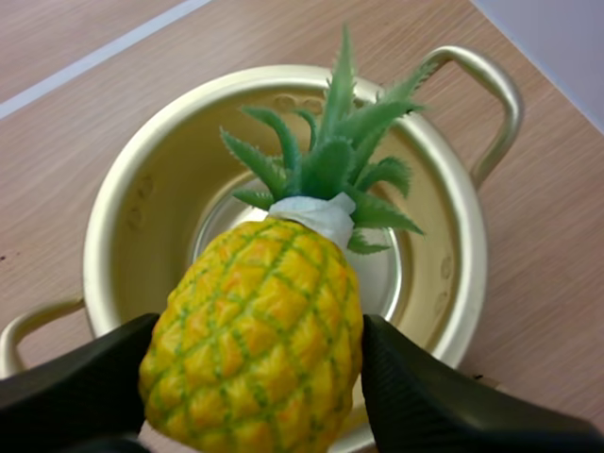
Which of these two is further from the camera: the point at x=466, y=144, the small yellow pineapple near x=260, y=348? Answer: the point at x=466, y=144
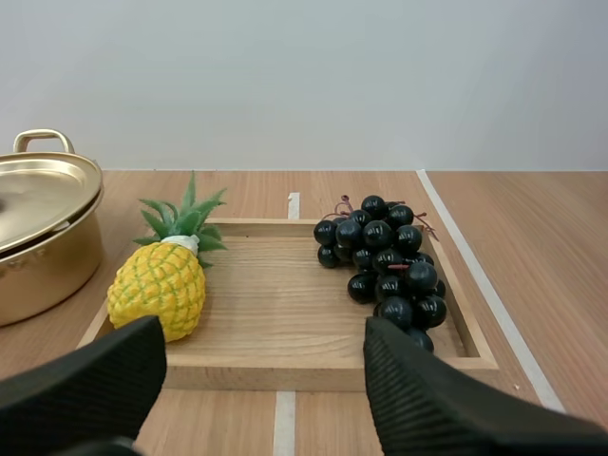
Which of these two is further from the camera: the wooden tray near x=276, y=304, the pineapple near x=159, y=290? Answer: the wooden tray
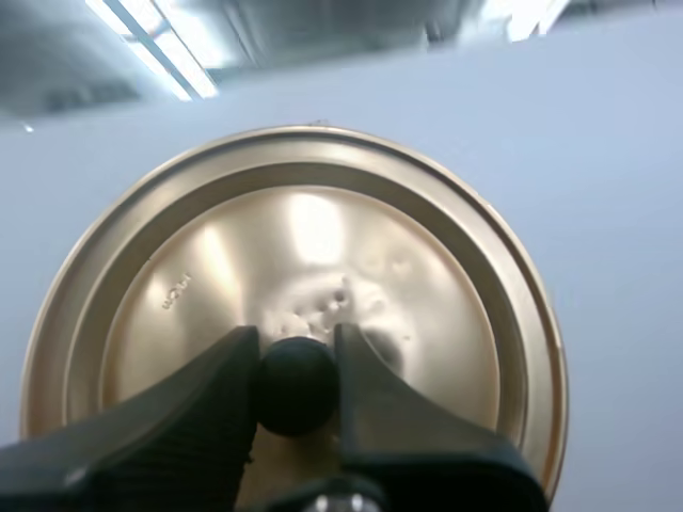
Which of these two is further from the camera: the point at x=123, y=174, the gold lid near x=319, y=267? Answer: the point at x=123, y=174
